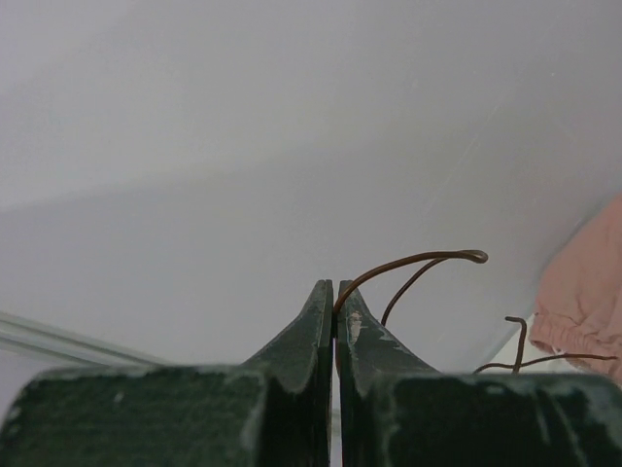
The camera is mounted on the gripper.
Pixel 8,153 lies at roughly forty-nine centimetres from the camera.
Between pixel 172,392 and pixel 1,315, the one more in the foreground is pixel 172,392.
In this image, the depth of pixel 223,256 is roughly fifty-seven centimetres.
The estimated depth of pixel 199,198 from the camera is fifty-three centimetres.
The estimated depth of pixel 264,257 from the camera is fifty-seven centimetres.
